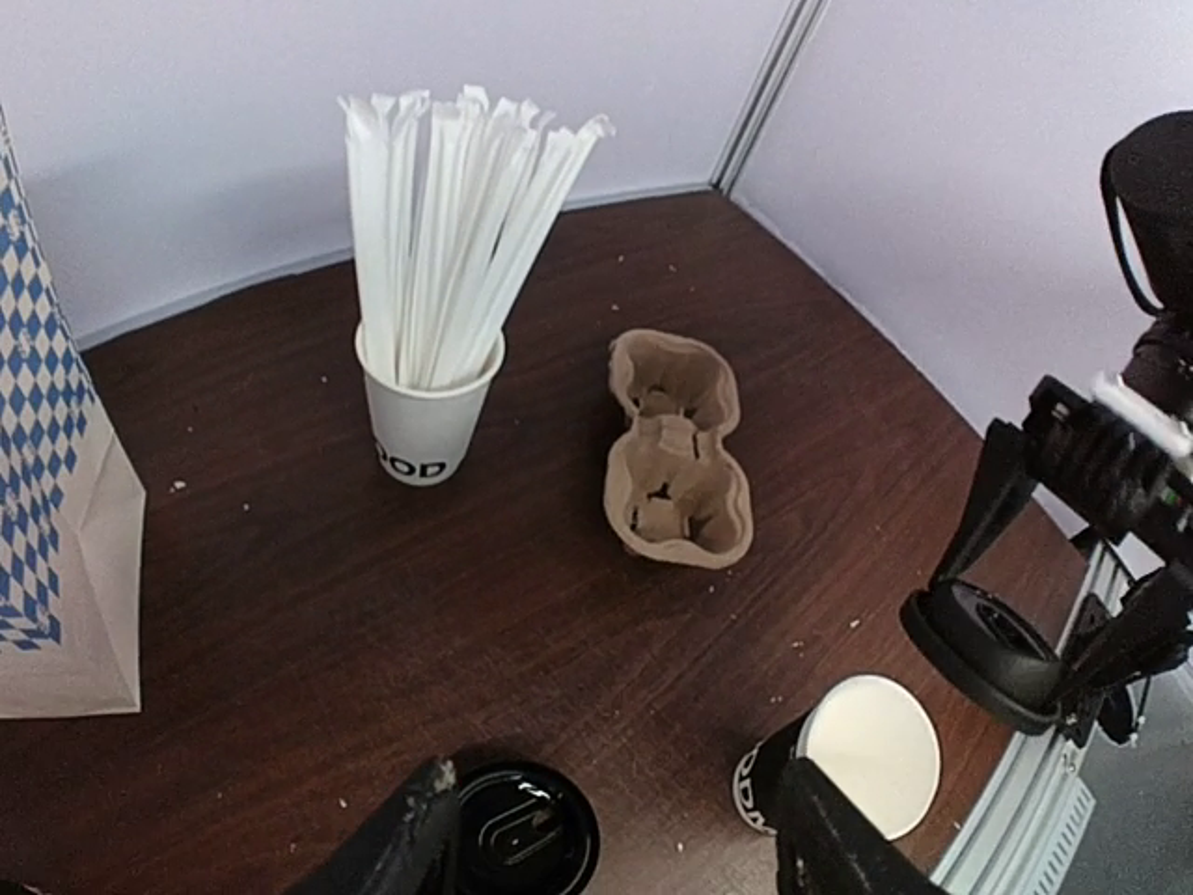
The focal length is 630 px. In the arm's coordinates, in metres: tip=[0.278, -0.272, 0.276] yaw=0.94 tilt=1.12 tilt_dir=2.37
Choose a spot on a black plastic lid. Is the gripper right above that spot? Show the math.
Black plastic lid: at (528, 825)
Going straight down, the gripper lands at: (483, 853)
Gap right in the image ~ 0.024 m
Gap up in the image ~ 0.019 m
Image right, in the arm's axes = (cos(yaw), sin(yaw)) = (cos(0.94), sin(0.94)) = (0.590, 0.808)
Image up, in the arm's axes = (-sin(yaw), cos(yaw)) = (-0.808, 0.590)
Move = gap right * image right + gap up * image up = 0.024 * (0.590, 0.808) + 0.019 * (-0.808, 0.590) = (-0.001, 0.031) m
Goal = tip + move = (0.278, -0.272) + (-0.001, 0.031) = (0.277, -0.241) m
Length of the move = sqrt((-0.001)**2 + 0.031**2) = 0.031 m
Lined up (within 0.02 m)? 0.031 >= 0.02, so no
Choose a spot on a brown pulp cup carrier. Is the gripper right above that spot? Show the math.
Brown pulp cup carrier: at (677, 493)
Going straight down, the gripper lands at: (483, 853)
Gap right in the image ~ 0.119 m
Gap up in the image ~ 0.260 m
Image right, in the arm's axes = (cos(yaw), sin(yaw)) = (cos(0.94), sin(0.94)) = (0.590, 0.808)
Image up, in the arm's axes = (-sin(yaw), cos(yaw)) = (-0.808, 0.590)
Move = gap right * image right + gap up * image up = 0.119 * (0.590, 0.808) + 0.260 * (-0.808, 0.590) = (-0.140, 0.250) m
Goal = tip + move = (0.278, -0.272) + (-0.140, 0.250) = (0.138, -0.022) m
Length of the move = sqrt((-0.140)**2 + 0.250**2) = 0.287 m
Lined up (within 0.02 m)? 0.287 >= 0.02, so no
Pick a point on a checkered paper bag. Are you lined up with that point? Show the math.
Checkered paper bag: at (71, 495)
Going straight down, the gripper lands at: (483, 853)
Gap right in the image ~ -0.244 m
Gap up in the image ~ 0.118 m
Image right, in the arm's axes = (cos(yaw), sin(yaw)) = (cos(0.94), sin(0.94)) = (0.590, 0.808)
Image up, in the arm's axes = (-sin(yaw), cos(yaw)) = (-0.808, 0.590)
Move = gap right * image right + gap up * image up = -0.244 * (0.590, 0.808) + 0.118 * (-0.808, 0.590) = (-0.239, -0.128) m
Goal = tip + move = (0.278, -0.272) + (-0.239, -0.128) = (0.039, -0.400) m
Length of the move = sqrt((-0.239)**2 + (-0.128)**2) = 0.271 m
Lined up (within 0.02 m)? 0.271 >= 0.02, so no
